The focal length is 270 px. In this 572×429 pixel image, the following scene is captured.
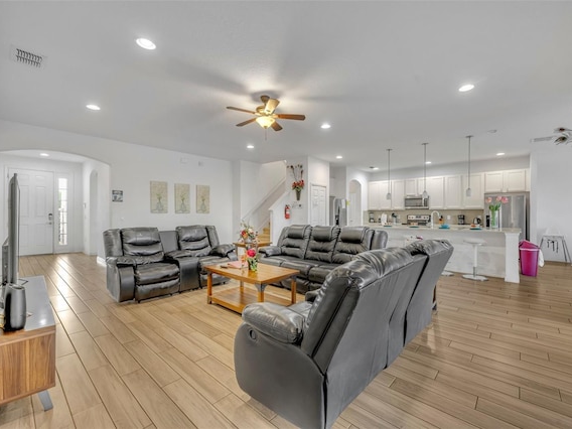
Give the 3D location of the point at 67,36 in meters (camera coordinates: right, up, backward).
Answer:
(-1.84, 1.51, -2.34)

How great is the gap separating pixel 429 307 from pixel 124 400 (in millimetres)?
2980

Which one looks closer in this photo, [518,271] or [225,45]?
[225,45]

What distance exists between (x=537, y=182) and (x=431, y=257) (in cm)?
697

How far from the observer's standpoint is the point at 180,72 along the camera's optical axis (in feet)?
9.43

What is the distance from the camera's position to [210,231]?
5.70 meters

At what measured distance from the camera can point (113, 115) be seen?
423 cm

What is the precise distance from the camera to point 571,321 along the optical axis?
10.2ft

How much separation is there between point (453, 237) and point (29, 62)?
7063mm

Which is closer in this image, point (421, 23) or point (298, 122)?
point (421, 23)

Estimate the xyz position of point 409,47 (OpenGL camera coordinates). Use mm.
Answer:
(1110, 1494, -2380)

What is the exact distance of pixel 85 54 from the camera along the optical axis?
102 inches

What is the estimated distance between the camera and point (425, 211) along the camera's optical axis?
863 cm

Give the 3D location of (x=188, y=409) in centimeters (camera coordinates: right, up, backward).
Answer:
(-64, -129, -181)

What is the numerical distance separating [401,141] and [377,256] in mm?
4750

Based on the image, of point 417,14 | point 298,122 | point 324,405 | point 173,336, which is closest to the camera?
point 324,405

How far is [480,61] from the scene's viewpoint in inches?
101

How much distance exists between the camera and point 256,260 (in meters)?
3.75

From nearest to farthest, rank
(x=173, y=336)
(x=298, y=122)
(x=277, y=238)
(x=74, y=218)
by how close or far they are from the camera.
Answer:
(x=173, y=336), (x=298, y=122), (x=277, y=238), (x=74, y=218)

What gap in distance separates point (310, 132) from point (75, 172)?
7775 millimetres

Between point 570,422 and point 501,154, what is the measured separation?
274 inches

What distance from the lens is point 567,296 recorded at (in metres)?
3.98
